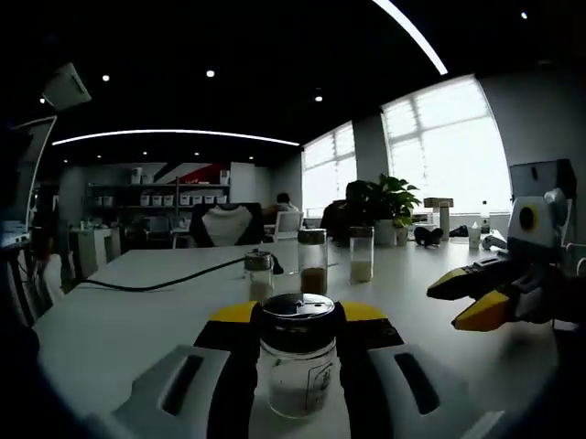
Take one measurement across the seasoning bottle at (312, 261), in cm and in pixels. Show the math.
Real span: about 5.2 cm
Opposite edges: (298, 262), (327, 261)
Span in pixels = sqrt((327 - 298)^2 + (262 - 261)^2) = 29 px
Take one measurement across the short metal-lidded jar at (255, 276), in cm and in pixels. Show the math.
Real span: about 4.0 cm
Opposite edges: (246, 276), (272, 276)
Span in pixels = 272 - 246 = 26 px
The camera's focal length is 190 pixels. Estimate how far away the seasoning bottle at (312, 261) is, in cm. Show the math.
Distance = focal length * real span / span in pixels = 190 * 5.2 / 29 = 34.1 cm
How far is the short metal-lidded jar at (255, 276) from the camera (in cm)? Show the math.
Distance = focal length * real span / span in pixels = 190 * 4.0 / 26 = 29.2 cm
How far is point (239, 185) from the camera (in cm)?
503.3
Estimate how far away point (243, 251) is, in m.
0.827
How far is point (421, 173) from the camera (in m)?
2.104
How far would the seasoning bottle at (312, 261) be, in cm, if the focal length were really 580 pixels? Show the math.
Distance = focal length * real span / span in pixels = 580 * 5.2 / 29 = 104.0 cm
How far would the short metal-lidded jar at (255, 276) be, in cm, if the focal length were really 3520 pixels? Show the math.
Distance = focal length * real span / span in pixels = 3520 * 4.0 / 26 = 541.5 cm
